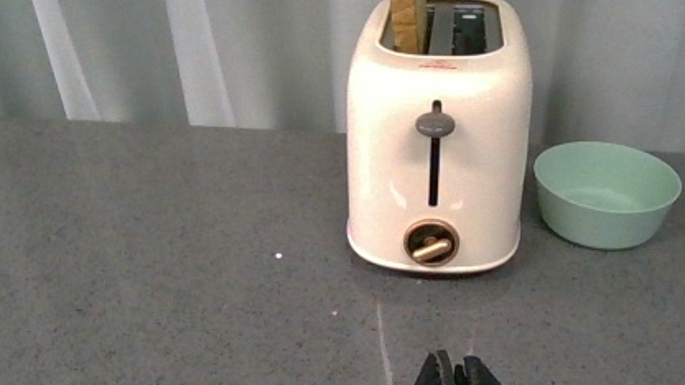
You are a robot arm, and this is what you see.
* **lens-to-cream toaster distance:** 42 centimeters
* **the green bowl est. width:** 11 centimeters
